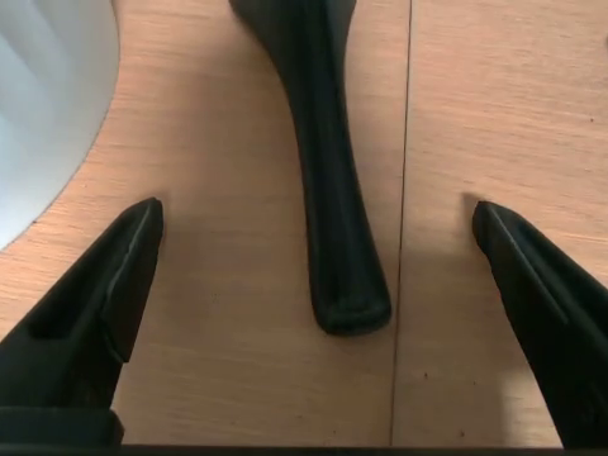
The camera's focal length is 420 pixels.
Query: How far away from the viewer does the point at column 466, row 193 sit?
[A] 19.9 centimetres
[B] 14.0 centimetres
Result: B
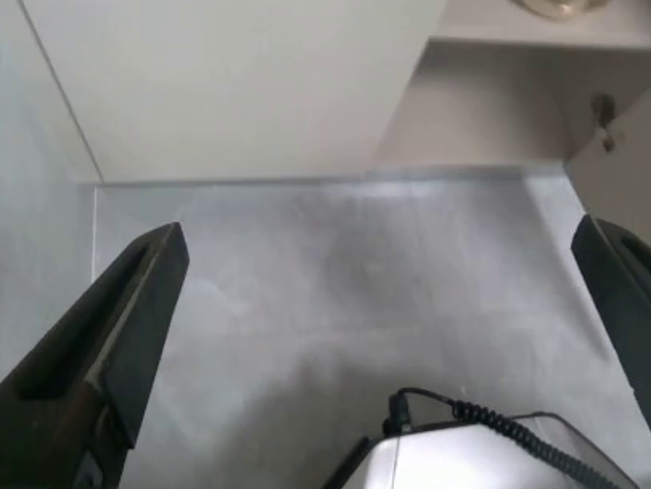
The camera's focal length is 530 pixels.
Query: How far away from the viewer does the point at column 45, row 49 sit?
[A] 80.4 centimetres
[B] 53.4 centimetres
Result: B
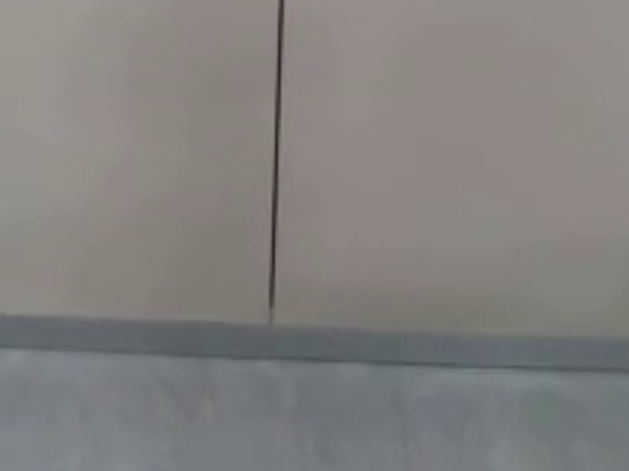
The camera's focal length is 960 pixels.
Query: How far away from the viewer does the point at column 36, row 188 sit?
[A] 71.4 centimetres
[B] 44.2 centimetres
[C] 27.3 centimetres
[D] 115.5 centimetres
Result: A
